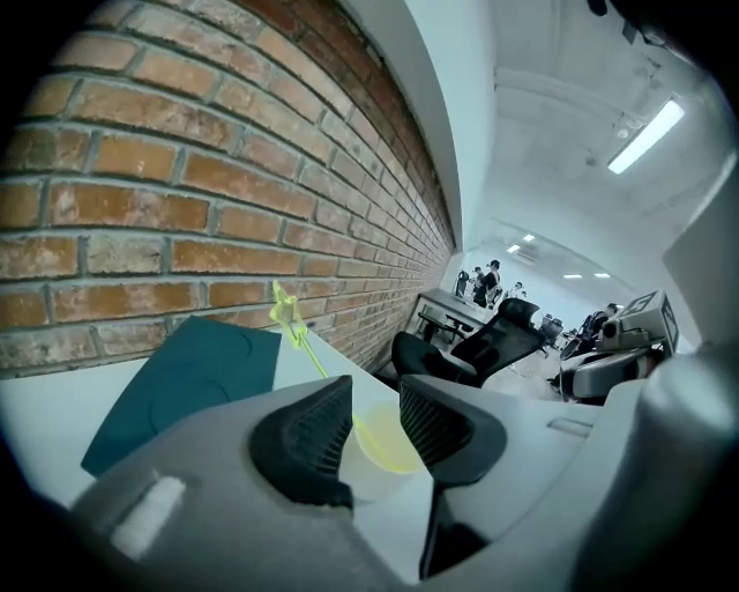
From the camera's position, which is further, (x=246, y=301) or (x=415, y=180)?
(x=415, y=180)

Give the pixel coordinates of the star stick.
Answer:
(303, 343)

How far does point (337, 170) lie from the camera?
1.080 ft

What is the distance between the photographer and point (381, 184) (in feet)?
1.544

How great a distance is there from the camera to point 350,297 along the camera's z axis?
59.3cm

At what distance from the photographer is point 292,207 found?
0.287m

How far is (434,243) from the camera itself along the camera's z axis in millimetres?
1303

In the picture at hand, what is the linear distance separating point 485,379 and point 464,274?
2314mm

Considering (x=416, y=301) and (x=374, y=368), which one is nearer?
(x=374, y=368)

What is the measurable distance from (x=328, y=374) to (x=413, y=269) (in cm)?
92.8

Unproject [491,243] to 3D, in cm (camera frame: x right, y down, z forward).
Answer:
(323.7, -136.0, 408.2)

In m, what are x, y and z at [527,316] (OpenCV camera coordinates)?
(0.919, 0.134, 0.825)

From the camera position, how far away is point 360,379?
0.317m

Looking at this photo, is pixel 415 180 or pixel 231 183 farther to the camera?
pixel 415 180

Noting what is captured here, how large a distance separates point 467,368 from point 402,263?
0.618 meters

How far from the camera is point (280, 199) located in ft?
0.853

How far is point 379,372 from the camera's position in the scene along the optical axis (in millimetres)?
1444

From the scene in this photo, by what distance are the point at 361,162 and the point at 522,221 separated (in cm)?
279.7
